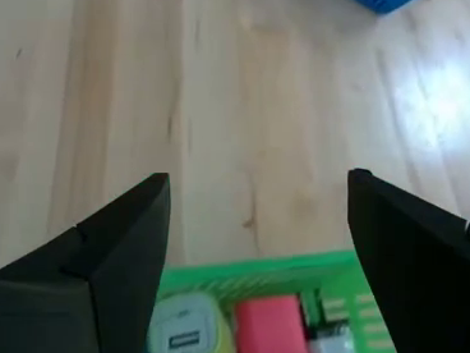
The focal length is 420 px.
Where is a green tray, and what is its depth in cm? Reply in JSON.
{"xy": [323, 275], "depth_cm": 20.8}
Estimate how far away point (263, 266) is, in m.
0.182
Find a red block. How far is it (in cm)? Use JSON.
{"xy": [270, 316], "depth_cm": 19.0}
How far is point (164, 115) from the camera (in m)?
0.260
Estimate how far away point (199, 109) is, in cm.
27.3
